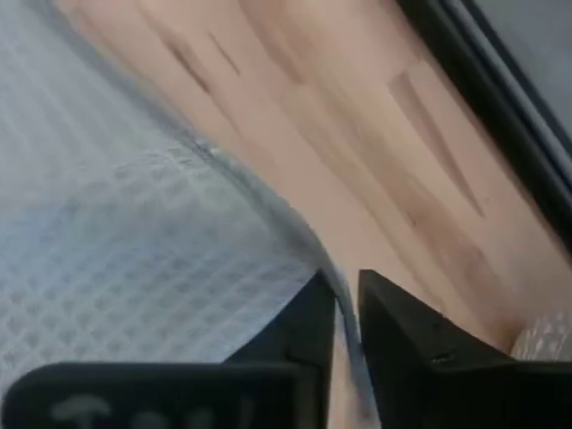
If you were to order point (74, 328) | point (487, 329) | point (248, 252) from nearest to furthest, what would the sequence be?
point (74, 328), point (248, 252), point (487, 329)

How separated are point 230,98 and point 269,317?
0.362 ft

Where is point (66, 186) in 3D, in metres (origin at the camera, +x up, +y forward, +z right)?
(0.011, 0.162, -0.089)

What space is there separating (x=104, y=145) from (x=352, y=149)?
0.124 metres

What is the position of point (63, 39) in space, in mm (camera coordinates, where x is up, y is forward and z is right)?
(79, 179, -100)

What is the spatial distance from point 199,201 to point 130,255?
3.6cm

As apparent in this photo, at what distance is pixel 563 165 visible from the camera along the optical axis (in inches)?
9.56

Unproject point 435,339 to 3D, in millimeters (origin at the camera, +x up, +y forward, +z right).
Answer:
(-21, 64, 25)

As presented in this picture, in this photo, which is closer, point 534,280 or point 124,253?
point 124,253

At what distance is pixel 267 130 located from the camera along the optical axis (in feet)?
0.662

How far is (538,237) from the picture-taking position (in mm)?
248

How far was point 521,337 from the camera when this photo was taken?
8.20 inches

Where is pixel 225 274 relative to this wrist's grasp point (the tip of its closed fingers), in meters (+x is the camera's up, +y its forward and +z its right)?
(-0.007, 0.063, -0.043)

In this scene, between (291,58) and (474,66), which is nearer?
(291,58)

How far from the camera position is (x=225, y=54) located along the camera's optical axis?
0.203 m

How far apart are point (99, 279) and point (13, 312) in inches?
1.17

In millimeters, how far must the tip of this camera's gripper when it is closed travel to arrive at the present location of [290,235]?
79

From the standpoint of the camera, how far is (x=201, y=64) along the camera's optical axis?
0.198 m

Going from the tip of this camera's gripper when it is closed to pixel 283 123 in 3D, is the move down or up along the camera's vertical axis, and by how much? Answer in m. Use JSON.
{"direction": "up", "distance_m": 0.068}

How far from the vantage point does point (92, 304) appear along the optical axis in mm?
154

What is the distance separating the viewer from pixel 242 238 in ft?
0.581

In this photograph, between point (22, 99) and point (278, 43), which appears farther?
point (278, 43)

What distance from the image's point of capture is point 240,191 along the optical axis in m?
0.183

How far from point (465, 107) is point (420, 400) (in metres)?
0.236

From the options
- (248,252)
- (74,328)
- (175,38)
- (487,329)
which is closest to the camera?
(74,328)

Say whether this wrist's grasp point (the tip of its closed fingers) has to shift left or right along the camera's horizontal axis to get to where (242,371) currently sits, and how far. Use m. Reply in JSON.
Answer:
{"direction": "left", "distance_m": 0.021}

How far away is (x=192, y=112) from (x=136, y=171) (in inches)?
1.64
